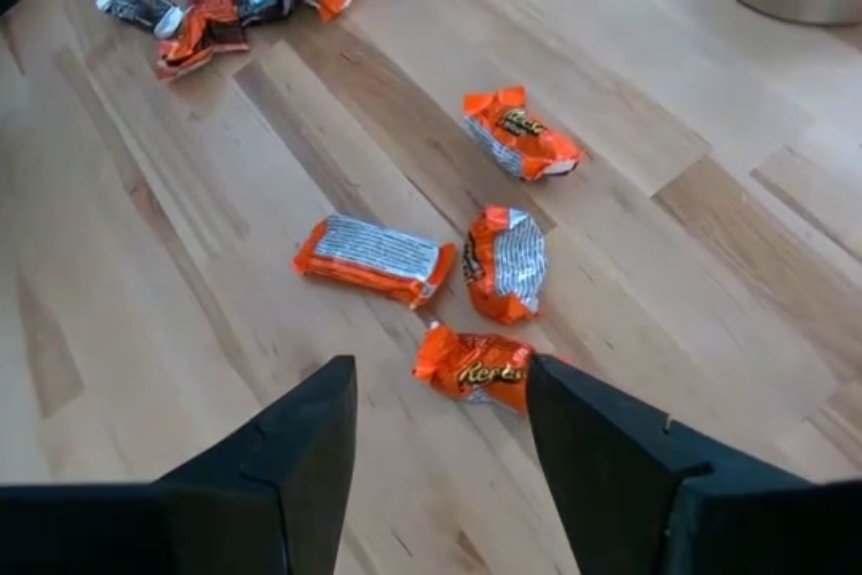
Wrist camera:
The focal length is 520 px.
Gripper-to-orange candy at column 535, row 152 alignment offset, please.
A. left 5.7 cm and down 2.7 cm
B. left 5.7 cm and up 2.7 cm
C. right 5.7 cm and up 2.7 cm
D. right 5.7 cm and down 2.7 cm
C.

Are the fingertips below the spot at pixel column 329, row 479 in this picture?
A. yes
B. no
B.

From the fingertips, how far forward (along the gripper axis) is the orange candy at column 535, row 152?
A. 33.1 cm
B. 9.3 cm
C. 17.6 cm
C.

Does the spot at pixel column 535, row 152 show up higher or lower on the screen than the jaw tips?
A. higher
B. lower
A.

